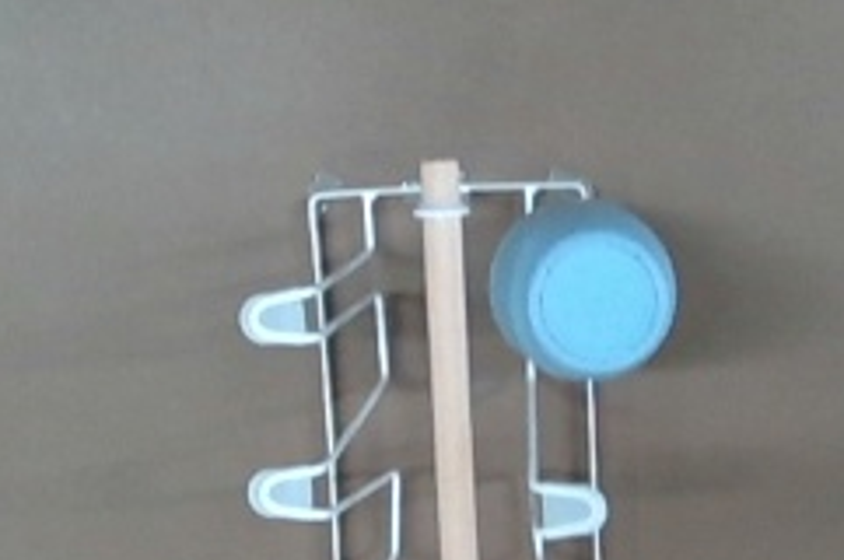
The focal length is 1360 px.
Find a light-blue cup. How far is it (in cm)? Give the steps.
Location: (579, 271)
Endpoints: (583, 201), (583, 379)
Size in the image = 379 - 201 = 178 px
Physical size ≈ 6.9 cm
Distance from the camera = focal length × physical size / size in the image = 1360 × 6.9 / 178 = 52.7 cm
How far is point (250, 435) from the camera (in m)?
0.671
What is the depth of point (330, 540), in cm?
67.7
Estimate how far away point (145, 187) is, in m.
0.653
